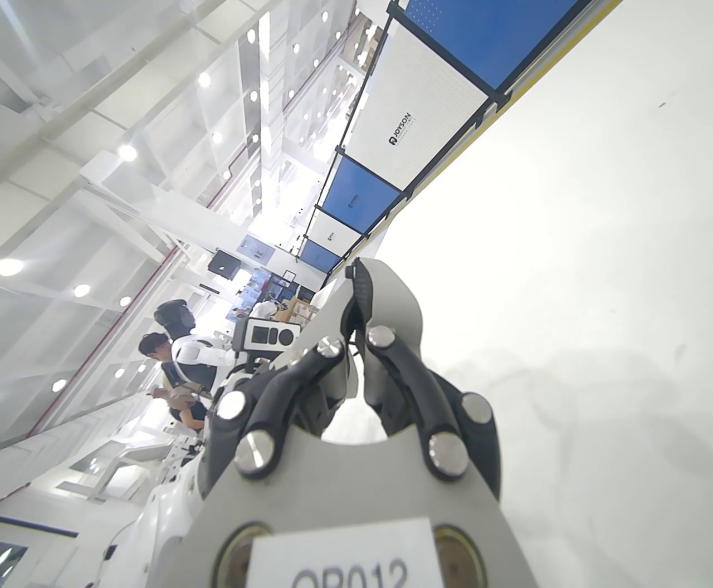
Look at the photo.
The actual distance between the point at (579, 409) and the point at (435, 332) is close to 6 inches.
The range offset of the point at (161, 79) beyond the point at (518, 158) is 168 inches.
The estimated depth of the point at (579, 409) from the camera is 5 inches.
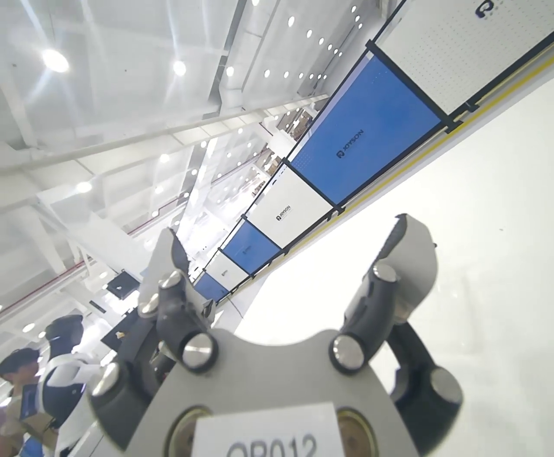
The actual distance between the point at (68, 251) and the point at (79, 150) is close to 124 inches.
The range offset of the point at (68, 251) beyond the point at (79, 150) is 39 inches.
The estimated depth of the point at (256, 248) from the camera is 146 inches.
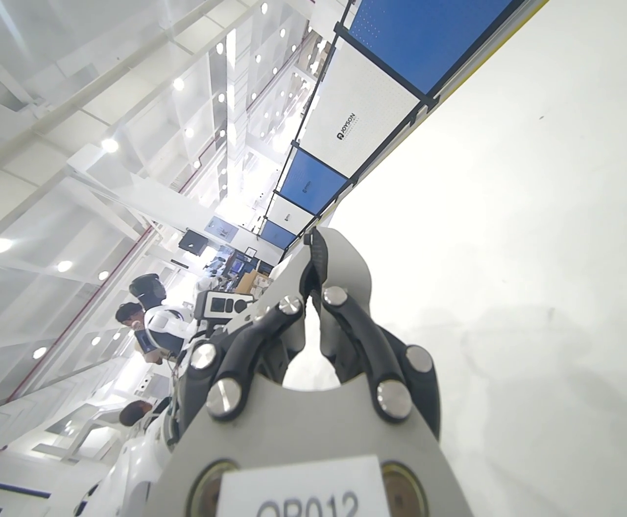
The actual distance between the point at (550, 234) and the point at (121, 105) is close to 266 inches.
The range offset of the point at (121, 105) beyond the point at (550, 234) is 172 inches.
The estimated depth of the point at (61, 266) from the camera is 200 inches.
